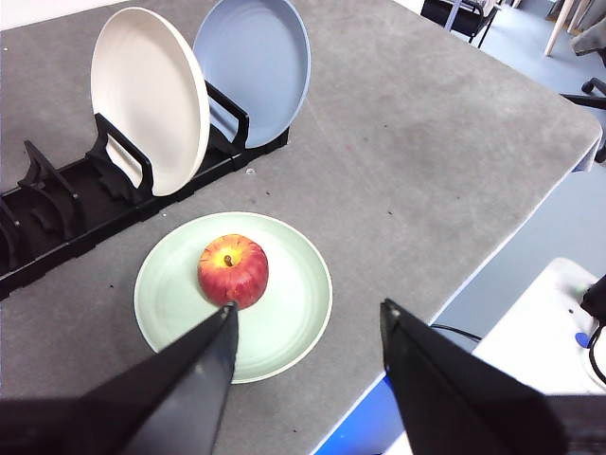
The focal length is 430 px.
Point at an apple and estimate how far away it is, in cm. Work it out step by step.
Pixel: (233, 270)
Opposite edges: (198, 272), (268, 272)
Apparent size = 268 - 198 = 70 px
Actual size ~ 6.9 cm
Distance = focal length * actual size / apparent size = 430 * 6.9 / 70 = 42.4 cm
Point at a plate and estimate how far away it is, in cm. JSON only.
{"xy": [289, 322], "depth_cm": 45.1}
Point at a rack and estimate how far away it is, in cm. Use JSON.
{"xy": [56, 212], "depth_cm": 47.7}
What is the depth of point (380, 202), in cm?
58.7
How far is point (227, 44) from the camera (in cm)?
58.6
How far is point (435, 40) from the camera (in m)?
0.89
